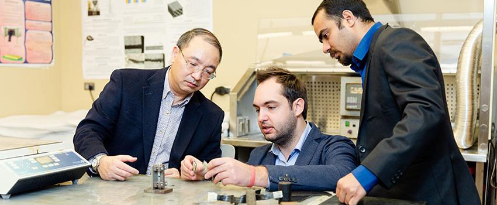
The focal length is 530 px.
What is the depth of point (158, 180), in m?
1.36
